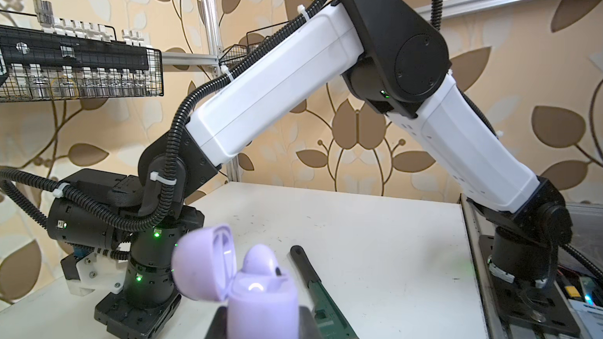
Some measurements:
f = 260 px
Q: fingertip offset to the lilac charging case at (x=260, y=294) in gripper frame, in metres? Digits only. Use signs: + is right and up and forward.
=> 0.000, 0.031, -0.014
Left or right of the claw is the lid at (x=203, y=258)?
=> left
